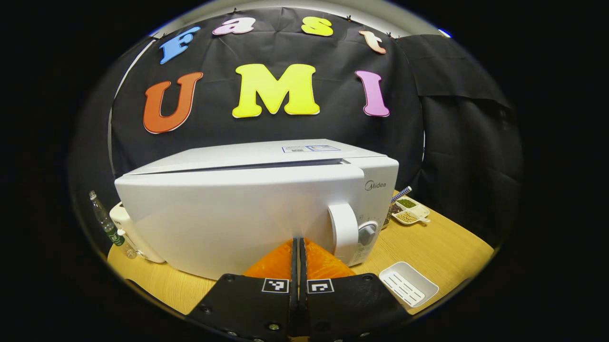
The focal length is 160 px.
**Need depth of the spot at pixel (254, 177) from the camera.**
It's 11.4 cm away.

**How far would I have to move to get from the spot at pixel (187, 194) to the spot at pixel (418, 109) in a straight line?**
About 105.0 cm apart.

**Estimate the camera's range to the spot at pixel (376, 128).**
About 61.6 cm.

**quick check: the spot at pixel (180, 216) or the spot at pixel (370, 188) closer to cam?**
The spot at pixel (180, 216) is closer.

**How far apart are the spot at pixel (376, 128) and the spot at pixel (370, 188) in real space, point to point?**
~58.9 cm

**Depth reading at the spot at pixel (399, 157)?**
Its depth is about 68.7 cm.

